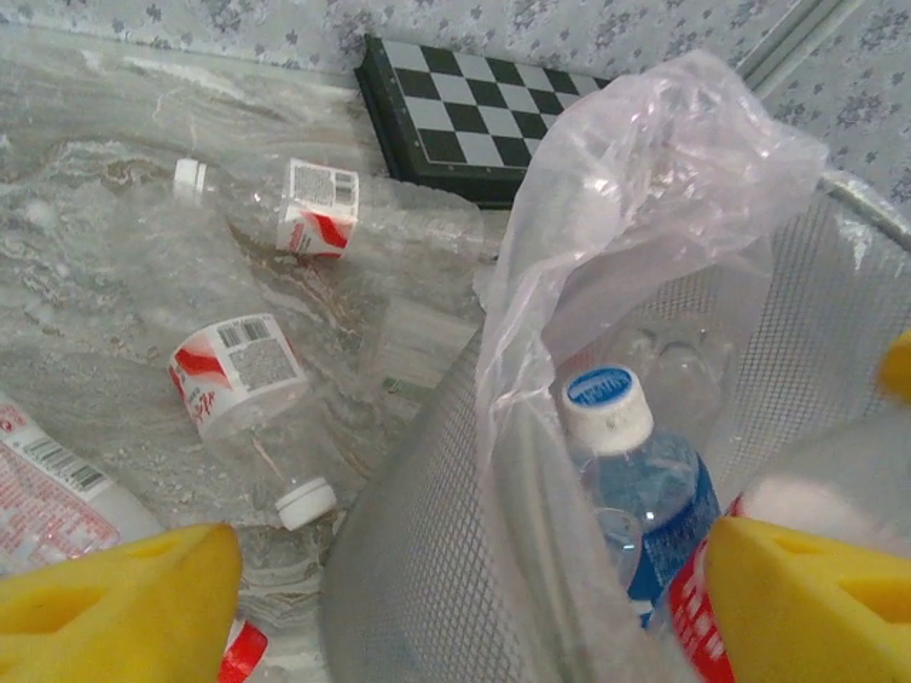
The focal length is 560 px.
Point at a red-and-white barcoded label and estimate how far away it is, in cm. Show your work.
Position in the image: (238, 359)
Endpoints: (180, 391), (288, 344)
Span in the image = √((288 - 180)² + (391 - 344)²) = 118 px
Actual span ≈ 6.5 cm
Distance from the camera = focal length · actual span / span in the image = 560 · 6.5 / 118 = 30.8 cm
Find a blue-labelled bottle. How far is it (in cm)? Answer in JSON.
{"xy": [644, 470], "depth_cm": 21.1}
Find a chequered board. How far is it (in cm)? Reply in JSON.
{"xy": [457, 114], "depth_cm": 53.4}
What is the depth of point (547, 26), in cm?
60.6
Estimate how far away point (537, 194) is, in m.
0.12
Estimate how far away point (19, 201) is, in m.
0.36
